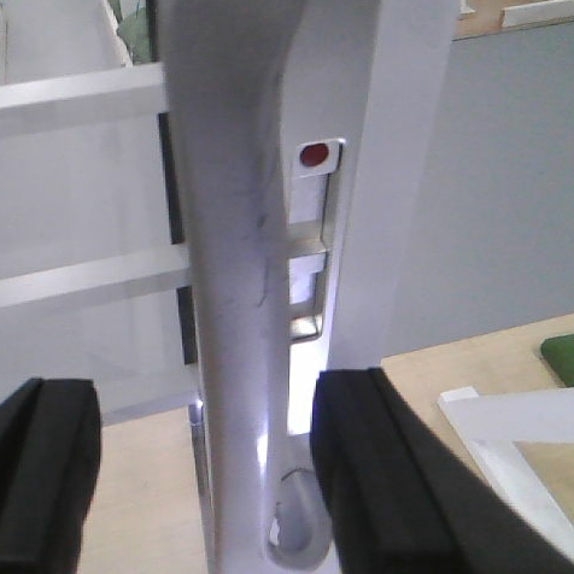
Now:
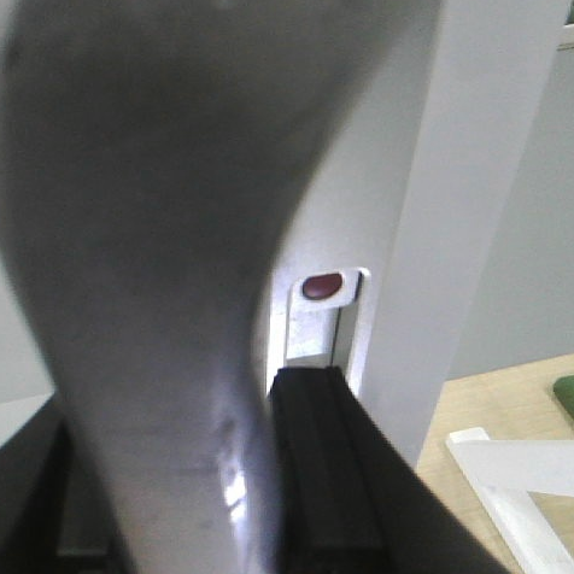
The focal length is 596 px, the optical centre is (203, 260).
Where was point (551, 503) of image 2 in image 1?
[538, 455]
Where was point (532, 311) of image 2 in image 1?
[522, 278]
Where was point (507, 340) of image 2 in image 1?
[497, 306]
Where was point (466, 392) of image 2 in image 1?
[457, 355]
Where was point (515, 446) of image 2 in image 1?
[502, 400]
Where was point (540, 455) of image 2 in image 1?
[525, 406]
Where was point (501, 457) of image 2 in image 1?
[489, 411]
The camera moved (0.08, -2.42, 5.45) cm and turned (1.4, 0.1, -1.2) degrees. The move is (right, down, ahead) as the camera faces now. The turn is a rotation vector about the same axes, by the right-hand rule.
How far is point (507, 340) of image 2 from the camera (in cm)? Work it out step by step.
Match in image 1: (497, 306)
Lens distortion: small
Without the rotation = (497, 306) rotated by (-1.4, -0.1, 1.2) degrees = (495, 327)
Parallax in y = 327 − 340 = -13 px
Pixels from centre = 327 − 260 = 67 px
Depth = (focal length × move down − pixels from centre × move ahead) / parallax = (596 × (-2.42) − 67 × 5.45) / (-13) = (-1442.32 − 365.15) / (-13) = -1807.47 / (-13) = 139.0 cm
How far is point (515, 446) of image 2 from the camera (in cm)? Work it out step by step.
Match in image 1: (502, 400)
Lens distortion: small
Without the rotation = (502, 400) rotated by (-1.4, -0.1, 1.2) degrees = (499, 422)
Parallax in y = 422 − 446 = -24 px
Pixels from centre = 422 − 260 = 162 px
Depth = (focal length × move down − pixels from centre × move ahead) / parallax = (596 × (-2.42) − 162 × 5.45) / (-24) = (-1442.32 − 882.9) / (-24) = -2325.22 / (-24) = 96.9 cm
